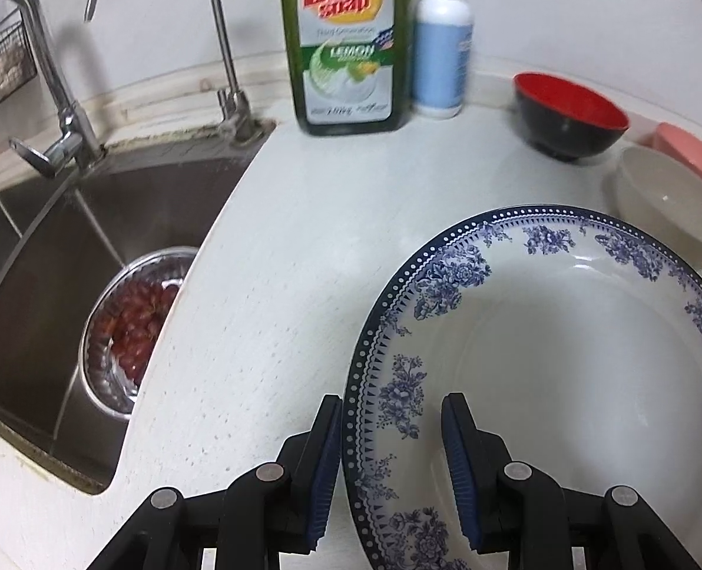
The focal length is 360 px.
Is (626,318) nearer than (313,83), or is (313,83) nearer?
(626,318)

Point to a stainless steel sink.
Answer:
(31, 242)

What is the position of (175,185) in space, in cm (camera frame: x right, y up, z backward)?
(-21.6, 12.3, -39.4)

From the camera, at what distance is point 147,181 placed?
1.294ft

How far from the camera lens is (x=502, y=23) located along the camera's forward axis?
295 mm

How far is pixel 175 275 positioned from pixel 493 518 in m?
0.493

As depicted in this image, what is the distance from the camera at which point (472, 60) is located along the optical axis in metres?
0.340

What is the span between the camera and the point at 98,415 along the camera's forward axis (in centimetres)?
33.4

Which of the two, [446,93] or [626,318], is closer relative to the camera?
[626,318]

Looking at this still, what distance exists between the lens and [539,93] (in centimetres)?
30.0

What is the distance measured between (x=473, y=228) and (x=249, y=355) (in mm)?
132

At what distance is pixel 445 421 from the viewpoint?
0.345 feet

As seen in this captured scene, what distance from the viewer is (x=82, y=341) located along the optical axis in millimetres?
379

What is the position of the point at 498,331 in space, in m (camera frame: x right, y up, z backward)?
(0.059, -0.018, -0.136)

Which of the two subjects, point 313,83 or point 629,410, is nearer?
point 629,410

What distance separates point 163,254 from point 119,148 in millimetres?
174

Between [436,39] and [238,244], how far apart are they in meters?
0.252

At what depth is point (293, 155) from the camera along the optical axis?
1.029 feet
